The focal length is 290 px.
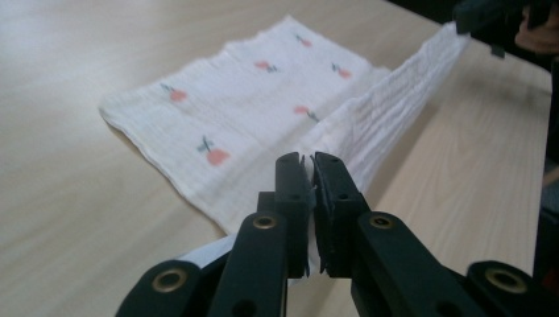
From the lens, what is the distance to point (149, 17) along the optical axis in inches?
13.03

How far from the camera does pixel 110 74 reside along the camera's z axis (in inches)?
9.89

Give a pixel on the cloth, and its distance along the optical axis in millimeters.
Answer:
(264, 105), 263 millimeters

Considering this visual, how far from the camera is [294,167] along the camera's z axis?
9.8cm

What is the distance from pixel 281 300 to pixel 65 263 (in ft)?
0.504

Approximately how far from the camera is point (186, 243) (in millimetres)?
168

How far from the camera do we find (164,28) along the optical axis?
321 millimetres

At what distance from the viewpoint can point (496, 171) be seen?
0.860 ft

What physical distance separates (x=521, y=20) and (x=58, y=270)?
446mm

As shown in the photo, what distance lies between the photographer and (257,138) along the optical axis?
0.234m

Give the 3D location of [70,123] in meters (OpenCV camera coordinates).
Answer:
(-0.153, -0.026, 0.208)

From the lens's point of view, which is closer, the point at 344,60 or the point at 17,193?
the point at 17,193

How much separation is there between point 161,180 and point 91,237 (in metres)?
0.051

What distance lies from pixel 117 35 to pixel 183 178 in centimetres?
20.2

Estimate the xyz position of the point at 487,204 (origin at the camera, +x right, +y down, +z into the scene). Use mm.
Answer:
(170, 37, 233)

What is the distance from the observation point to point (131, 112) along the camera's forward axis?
0.226 m

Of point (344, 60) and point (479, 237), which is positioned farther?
point (344, 60)

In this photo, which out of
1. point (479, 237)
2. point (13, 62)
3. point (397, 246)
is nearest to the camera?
point (397, 246)
